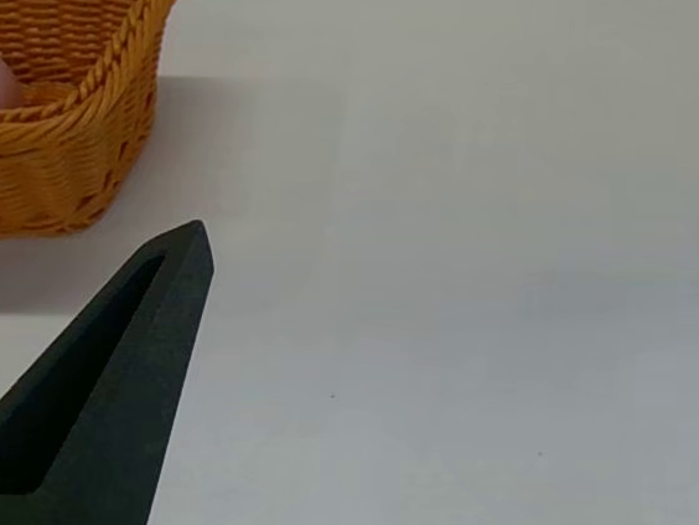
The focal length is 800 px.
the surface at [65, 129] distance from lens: 0.33 metres
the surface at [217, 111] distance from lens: 0.46 metres
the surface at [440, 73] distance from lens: 0.48 metres
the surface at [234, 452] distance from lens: 0.29 metres
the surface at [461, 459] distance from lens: 0.28 metres
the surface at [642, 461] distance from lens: 0.27 metres
